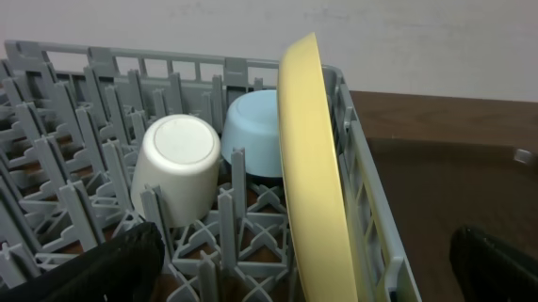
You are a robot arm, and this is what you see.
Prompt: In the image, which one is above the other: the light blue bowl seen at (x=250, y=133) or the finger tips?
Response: the light blue bowl seen at (x=250, y=133)

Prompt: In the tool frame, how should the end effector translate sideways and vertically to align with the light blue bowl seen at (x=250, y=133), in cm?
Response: 5.2cm left, then 5.8cm down

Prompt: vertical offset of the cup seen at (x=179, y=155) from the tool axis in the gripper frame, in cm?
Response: 4.3cm down

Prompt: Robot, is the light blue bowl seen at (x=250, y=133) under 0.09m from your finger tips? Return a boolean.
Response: false

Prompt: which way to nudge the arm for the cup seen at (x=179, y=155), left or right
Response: left

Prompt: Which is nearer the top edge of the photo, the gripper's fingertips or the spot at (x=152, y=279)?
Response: the gripper's fingertips

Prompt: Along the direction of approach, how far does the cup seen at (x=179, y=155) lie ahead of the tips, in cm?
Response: about 12.6cm

